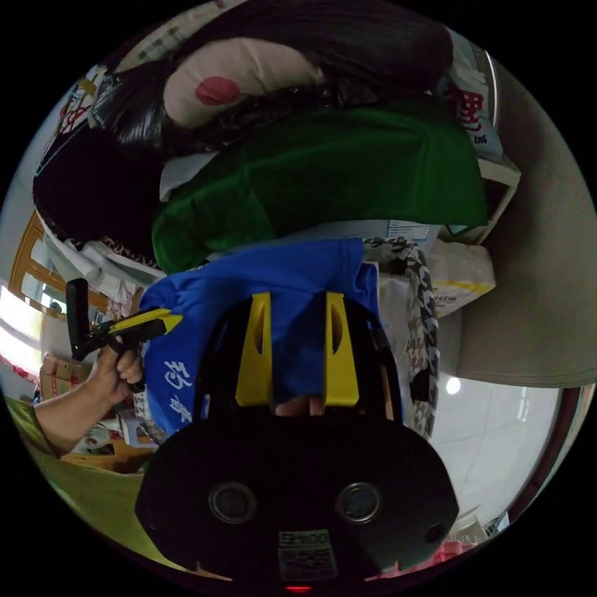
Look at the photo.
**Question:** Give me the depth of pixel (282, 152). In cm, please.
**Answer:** 16.4 centimetres.

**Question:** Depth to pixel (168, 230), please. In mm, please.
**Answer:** Roughly 277 millimetres.

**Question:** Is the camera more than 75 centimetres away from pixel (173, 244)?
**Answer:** no

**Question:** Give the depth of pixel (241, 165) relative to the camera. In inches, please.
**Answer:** 7.1 inches from the camera.

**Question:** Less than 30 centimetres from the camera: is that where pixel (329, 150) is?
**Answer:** yes

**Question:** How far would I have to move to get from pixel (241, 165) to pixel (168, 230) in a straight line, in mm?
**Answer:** Roughly 218 millimetres.

